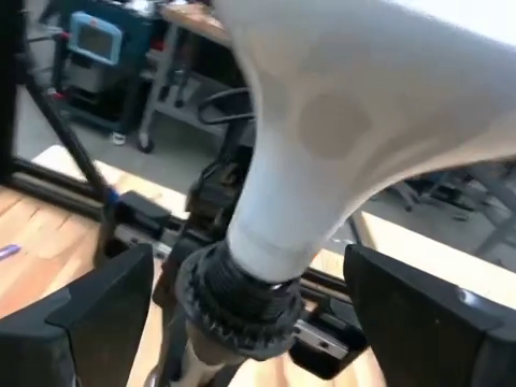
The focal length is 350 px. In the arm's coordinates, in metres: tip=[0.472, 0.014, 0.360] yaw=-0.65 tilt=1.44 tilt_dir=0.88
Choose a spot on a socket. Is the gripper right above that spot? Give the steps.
Socket: pixel (230, 306)
Spot straight below the gripper: (250, 254)
Gap right in the image ~ 0.005 m, ignoring height (the point only appears left of the landing spot because of the viewpoint)
Gap up in the image ~ 0.008 m, ignoring height (the point only appears below the landing spot because of the viewpoint)
Image right, in the arm's axes = (cos(yaw), sin(yaw)) = (cos(-0.65), sin(-0.65)) = (0.796, -0.605)
Image up, in the arm's axes = (-sin(yaw), cos(yaw)) = (0.605, 0.796)
Move = gap right * image right + gap up * image up = 0.005 * (0.796, -0.605) + 0.008 * (0.605, 0.796) = (0.009, 0.003) m
New position = tip + move = (0.472, 0.014) + (0.009, 0.003) = (0.481, 0.017) m
Distance to move = sqrt(0.009**2 + 0.003**2) = 0.009 m
Lined up (within 0.02 m)? 0.009 < 0.02, so yes
